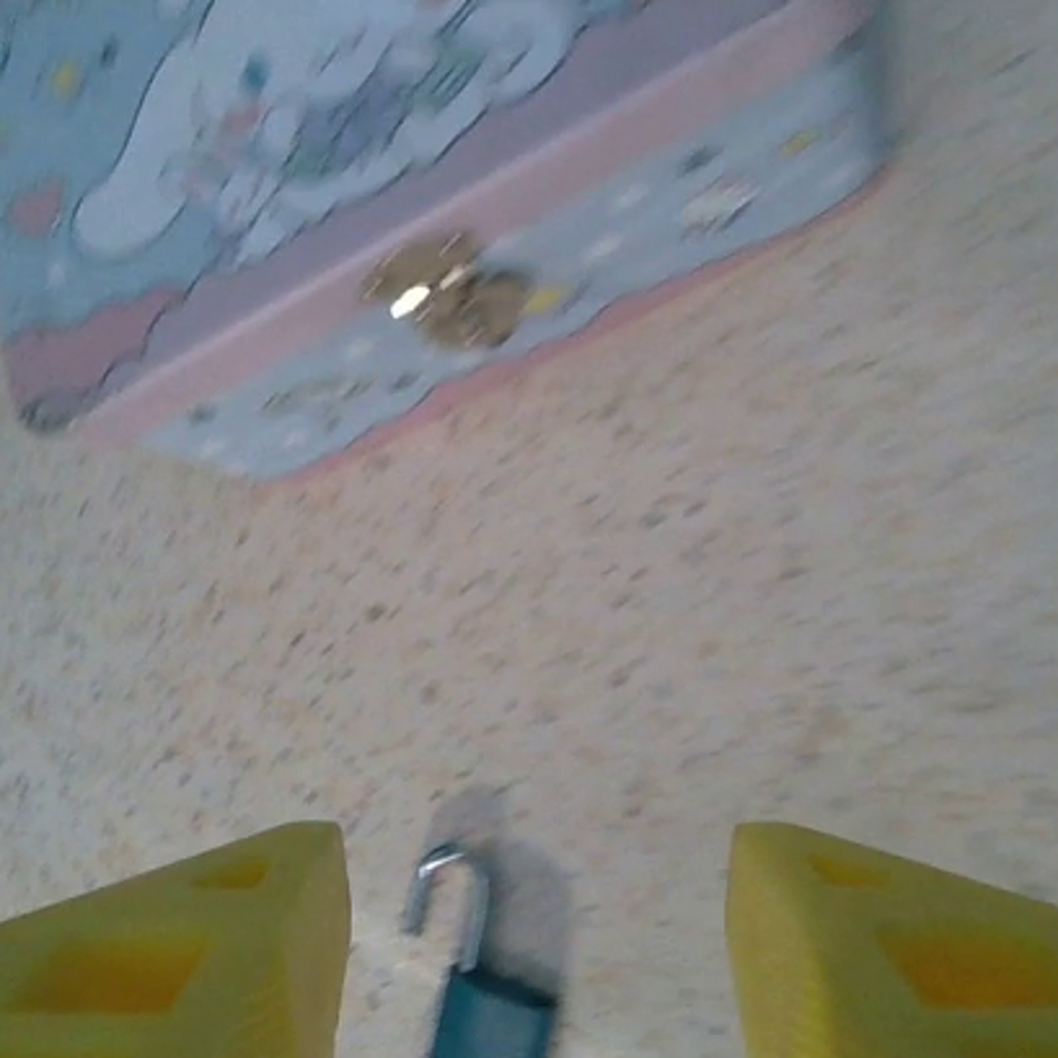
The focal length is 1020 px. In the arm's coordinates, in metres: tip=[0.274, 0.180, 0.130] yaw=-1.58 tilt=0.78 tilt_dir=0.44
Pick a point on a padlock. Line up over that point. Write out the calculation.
Padlock: pixel (497, 1023)
Where the gripper would land: (771, 798)
Offset right in the image ≈ -0.058 m
Offset up in the image ≈ -0.046 m
Image right, in the arm's axes = (cos(yaw), sin(yaw)) = (cos(-1.58), sin(-1.58)) = (-0.009, -1.000)
Image up, in the arm's axes = (-sin(yaw), cos(yaw)) = (1.000, -0.009)
Move = offset right · image right + offset up · image up = -0.058 · (-0.009, -1.000) + (-0.046) · (1.000, -0.009) = (-0.045, 0.058) m
New position = tip + move = (0.274, 0.180) + (-0.045, 0.058) = (0.229, 0.238) m
Distance to move = √((-0.045)² + 0.058²) = 0.073 m
Already lined up (within 0.02 m)? 0.073 ≥ 0.02, so no
